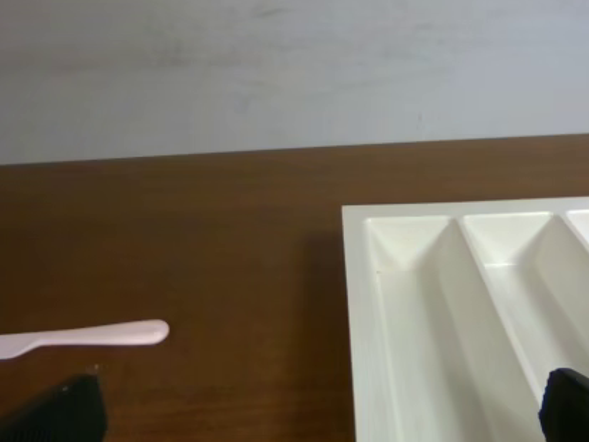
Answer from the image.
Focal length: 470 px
Looking at the gripper, is the white utensil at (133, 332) off to its left or its right?
[A] right [B] left
B
